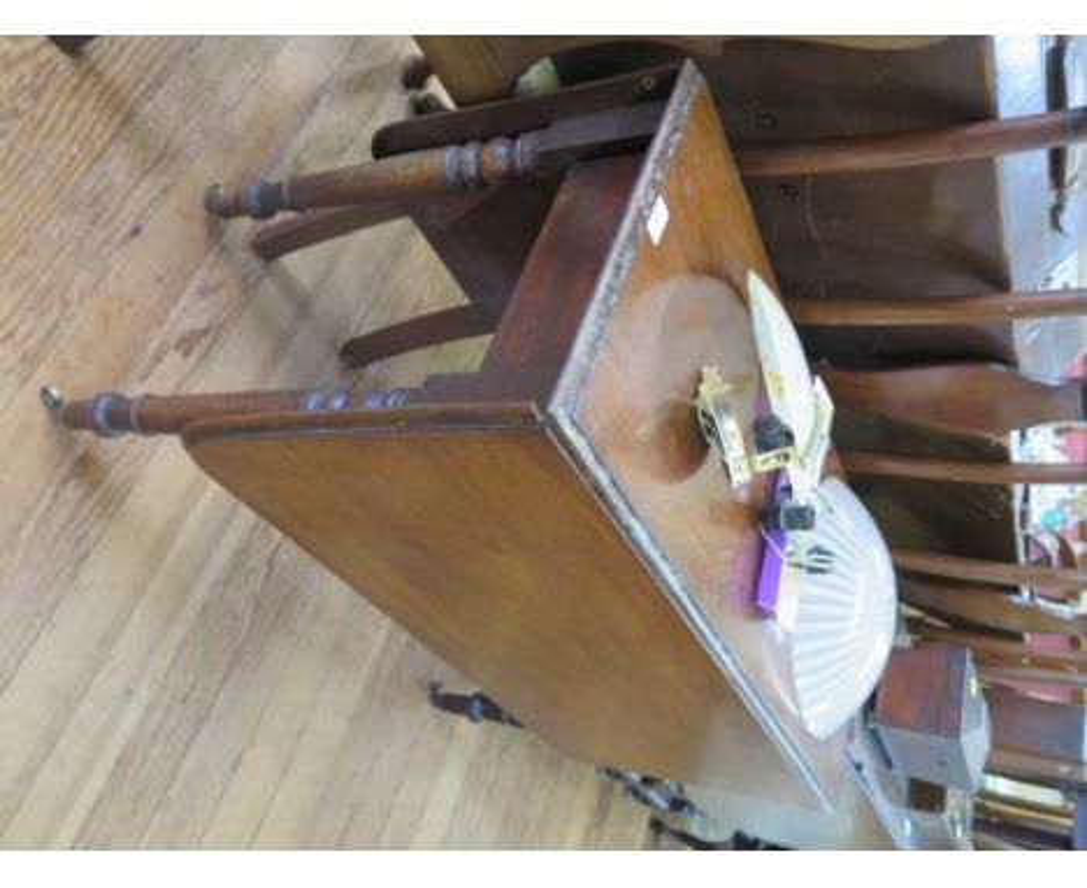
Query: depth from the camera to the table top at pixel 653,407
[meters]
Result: 1.277m
